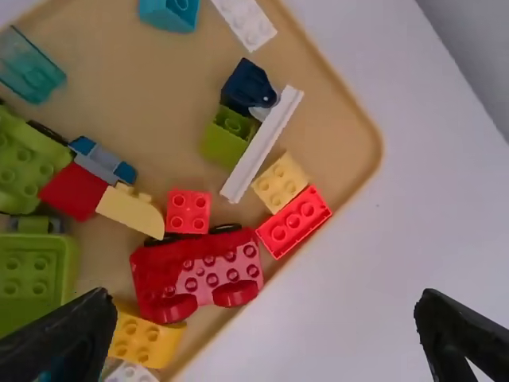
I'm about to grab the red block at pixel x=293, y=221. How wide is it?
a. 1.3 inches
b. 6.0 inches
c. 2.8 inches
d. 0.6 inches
a
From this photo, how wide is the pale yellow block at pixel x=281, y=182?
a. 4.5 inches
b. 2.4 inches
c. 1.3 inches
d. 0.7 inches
c
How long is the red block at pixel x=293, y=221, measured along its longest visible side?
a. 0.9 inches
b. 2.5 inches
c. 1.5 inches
b
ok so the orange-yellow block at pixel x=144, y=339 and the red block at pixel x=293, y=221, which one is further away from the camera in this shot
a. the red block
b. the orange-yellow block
a
